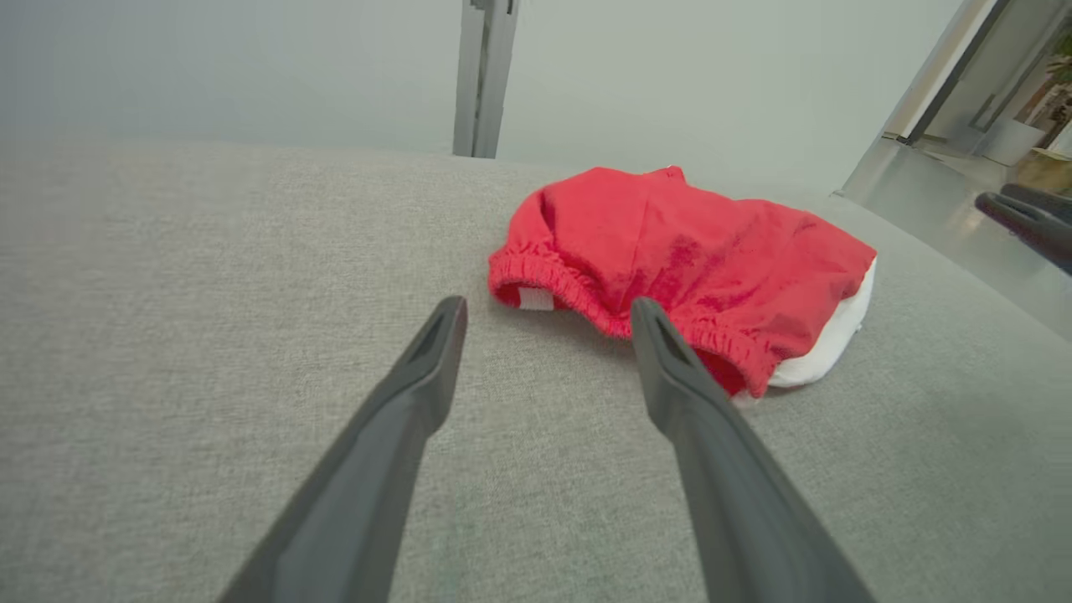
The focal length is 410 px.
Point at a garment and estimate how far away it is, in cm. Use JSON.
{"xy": [677, 260], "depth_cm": 21.7}
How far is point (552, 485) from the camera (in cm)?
16.3
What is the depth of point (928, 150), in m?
3.281
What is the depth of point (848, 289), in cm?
24.0
